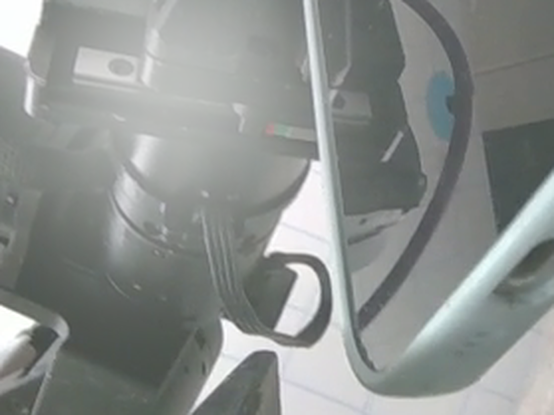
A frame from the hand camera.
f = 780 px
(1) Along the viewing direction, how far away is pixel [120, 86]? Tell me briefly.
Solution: 0.186 meters or so.
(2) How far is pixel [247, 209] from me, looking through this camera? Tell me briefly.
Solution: That's 0.225 meters.
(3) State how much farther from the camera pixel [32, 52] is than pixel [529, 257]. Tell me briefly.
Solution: 0.118 meters.
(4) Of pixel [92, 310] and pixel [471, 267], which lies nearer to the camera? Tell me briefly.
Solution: The nearer one is pixel [471, 267].
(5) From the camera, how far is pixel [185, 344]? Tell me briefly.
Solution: About 0.273 meters from the camera.
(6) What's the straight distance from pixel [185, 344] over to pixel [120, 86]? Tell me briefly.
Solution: They're about 0.114 meters apart.
